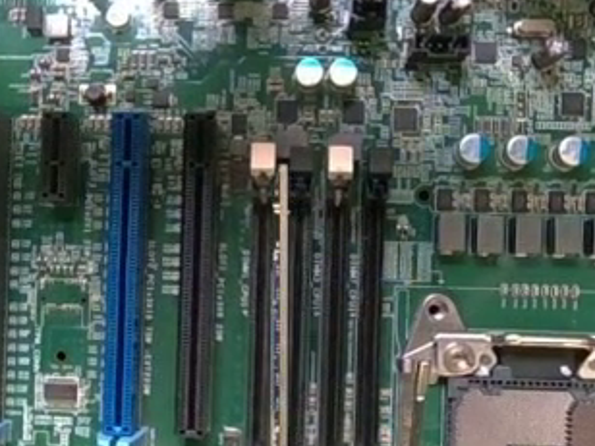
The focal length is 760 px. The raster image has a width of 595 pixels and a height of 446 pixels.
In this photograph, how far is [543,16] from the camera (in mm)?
225

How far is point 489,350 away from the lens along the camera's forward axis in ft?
0.70

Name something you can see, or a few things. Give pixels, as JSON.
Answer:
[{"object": "ram", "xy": [281, 371]}]

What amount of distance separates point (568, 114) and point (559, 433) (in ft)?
0.29

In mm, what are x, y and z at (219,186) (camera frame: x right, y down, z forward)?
(-23, -10, 218)

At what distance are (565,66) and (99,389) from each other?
16.1 centimetres

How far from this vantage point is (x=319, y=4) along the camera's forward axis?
0.723ft

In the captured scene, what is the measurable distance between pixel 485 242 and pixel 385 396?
0.05m

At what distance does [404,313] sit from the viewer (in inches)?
8.56

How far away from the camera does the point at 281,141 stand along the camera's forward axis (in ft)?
0.72

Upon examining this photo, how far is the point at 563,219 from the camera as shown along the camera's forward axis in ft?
0.70

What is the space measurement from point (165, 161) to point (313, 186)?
1.71 inches

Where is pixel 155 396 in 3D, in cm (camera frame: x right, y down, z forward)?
(-4.1, 5.0, 21.4)

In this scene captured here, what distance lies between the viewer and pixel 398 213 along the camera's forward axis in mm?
220

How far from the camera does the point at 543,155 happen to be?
0.22m
